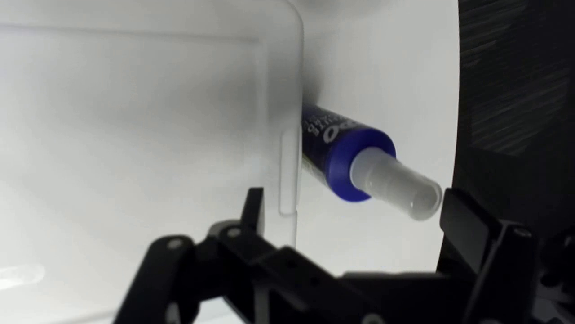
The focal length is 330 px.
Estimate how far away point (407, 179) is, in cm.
17.0
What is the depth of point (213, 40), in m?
0.165
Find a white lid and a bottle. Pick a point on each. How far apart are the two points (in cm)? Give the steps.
White lid: at (382, 177), depth: about 18.2 cm
Bottle: at (350, 161), depth: about 20.5 cm
Offset across the image: about 1.6 cm
Depth offset = 20.5 - 18.2 = 2.3 cm
Total distance = sqrt(offset across the image^2 + depth offset^2) = sqrt(1.6^2 + 2.3^2) = 2.8 cm
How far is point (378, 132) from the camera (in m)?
0.207
